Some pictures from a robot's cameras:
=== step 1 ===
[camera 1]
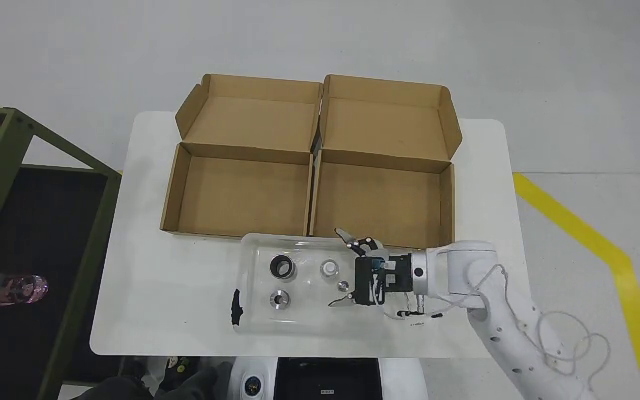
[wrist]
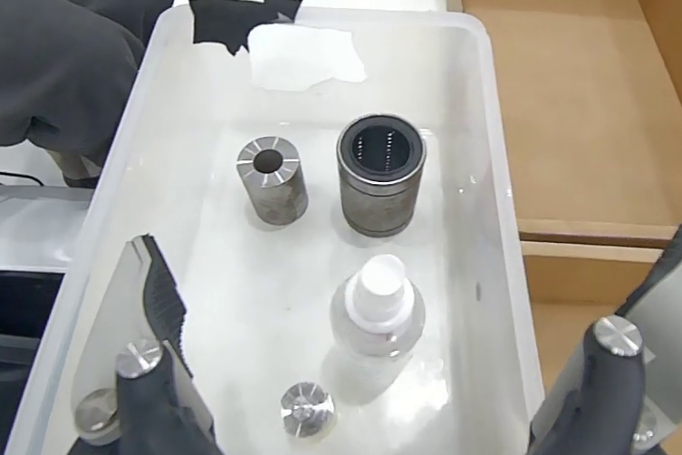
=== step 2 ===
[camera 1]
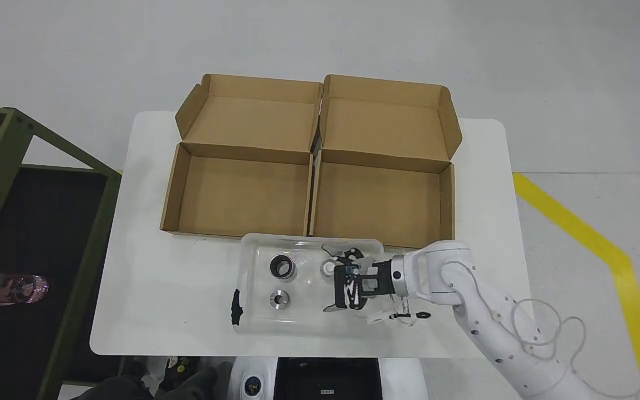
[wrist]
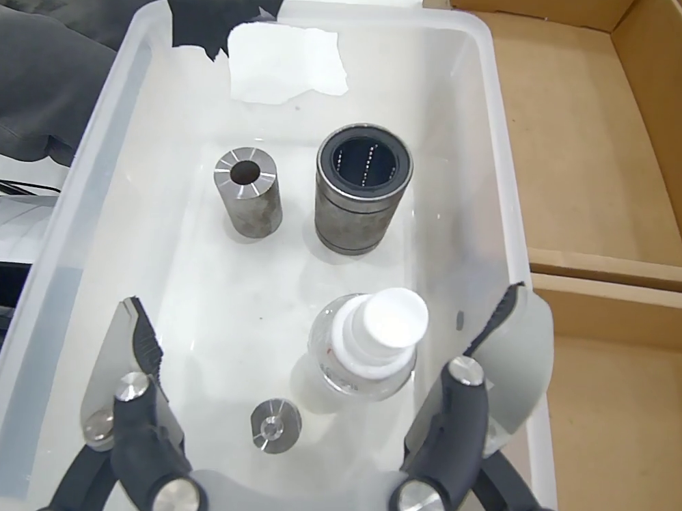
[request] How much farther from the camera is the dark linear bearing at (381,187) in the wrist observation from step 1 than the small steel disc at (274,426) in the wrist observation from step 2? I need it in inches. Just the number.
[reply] 3
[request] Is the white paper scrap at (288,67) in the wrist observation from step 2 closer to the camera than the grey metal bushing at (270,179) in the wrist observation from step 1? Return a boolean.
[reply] true
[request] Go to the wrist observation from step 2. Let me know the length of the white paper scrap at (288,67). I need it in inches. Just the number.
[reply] 3
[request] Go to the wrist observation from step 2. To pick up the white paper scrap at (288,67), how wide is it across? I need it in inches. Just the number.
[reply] 2
